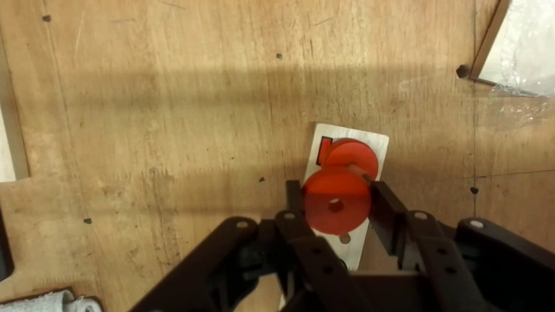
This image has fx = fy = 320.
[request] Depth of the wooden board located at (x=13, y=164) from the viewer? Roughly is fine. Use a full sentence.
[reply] The depth of the wooden board located at (x=13, y=164) is 9 inches.
